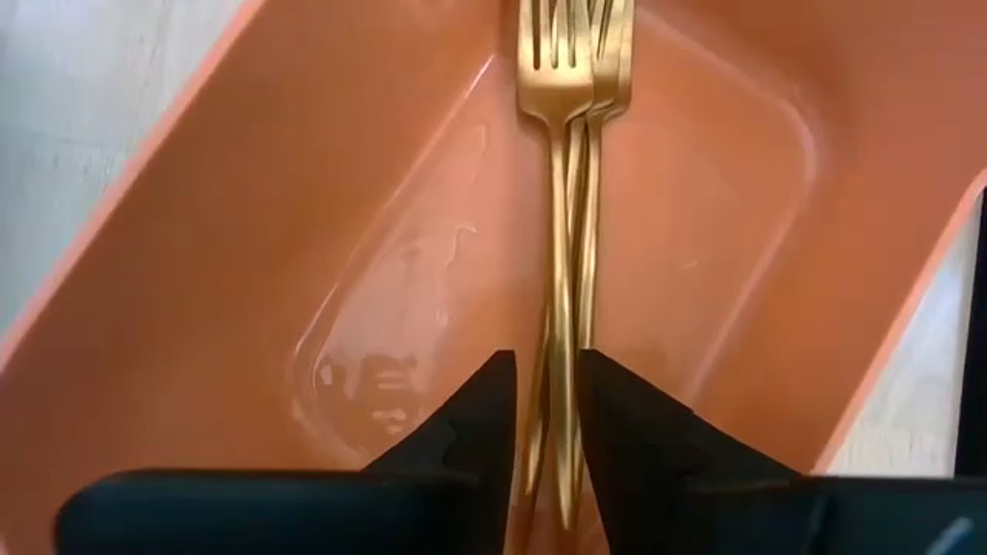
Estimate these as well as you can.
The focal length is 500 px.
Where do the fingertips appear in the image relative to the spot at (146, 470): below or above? Above.
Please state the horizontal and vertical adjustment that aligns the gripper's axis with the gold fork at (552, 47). Right by 0.006 metres; up by 0.071 metres.
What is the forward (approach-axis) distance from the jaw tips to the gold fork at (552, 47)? About 0.070 metres.
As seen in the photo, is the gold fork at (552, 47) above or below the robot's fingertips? Above.
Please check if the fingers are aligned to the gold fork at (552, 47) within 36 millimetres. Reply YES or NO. NO.
